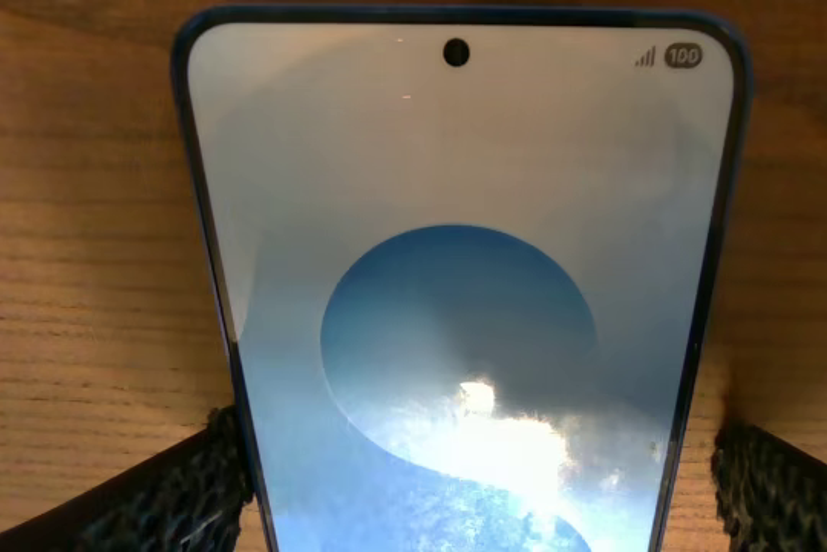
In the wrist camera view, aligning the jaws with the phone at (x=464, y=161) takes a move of 0 in left and 2 in up.
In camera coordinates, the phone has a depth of 3 in.
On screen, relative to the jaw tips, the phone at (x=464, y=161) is higher.
